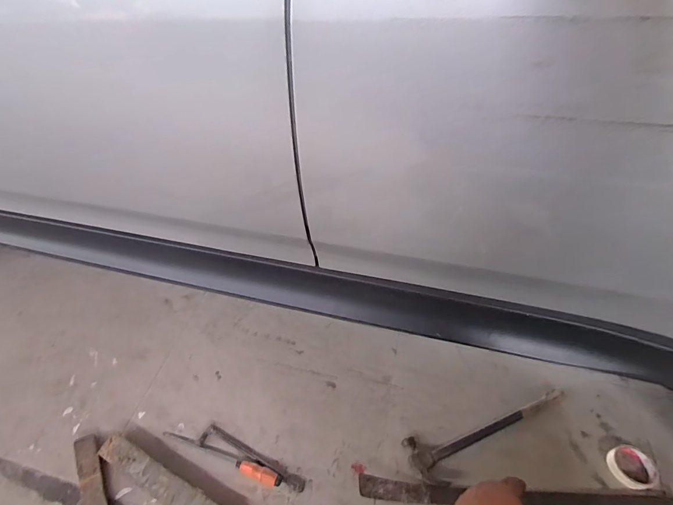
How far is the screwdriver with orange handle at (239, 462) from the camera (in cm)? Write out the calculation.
Edges: (170, 432), (279, 486)
Real size ≈ 26.9 cm
Size in the image = √((279 - 170)² + (486 - 432)²) = 122 px
Focal length ≈ 380 px
Distance = focal length × real size / size in the image = 380 × 26.9 / 122 = 83.8 cm
